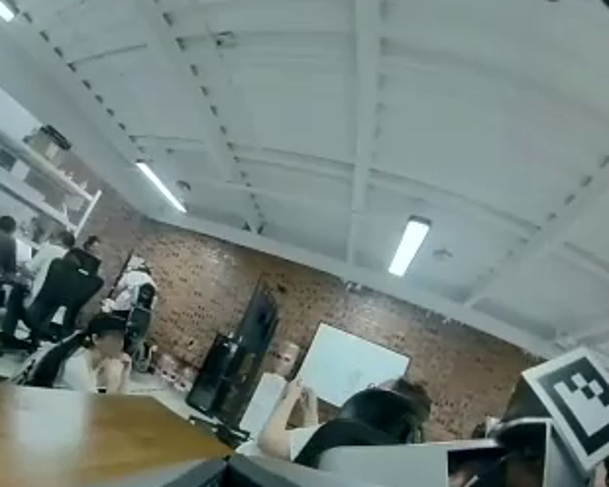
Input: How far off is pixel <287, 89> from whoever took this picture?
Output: 2249 millimeters
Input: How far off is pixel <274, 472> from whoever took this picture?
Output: 78 millimeters
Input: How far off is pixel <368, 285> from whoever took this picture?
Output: 3970 millimeters
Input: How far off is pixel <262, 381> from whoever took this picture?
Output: 3124 millimeters
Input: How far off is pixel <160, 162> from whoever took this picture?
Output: 3673 millimeters
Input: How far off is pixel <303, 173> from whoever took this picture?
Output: 3090 millimeters
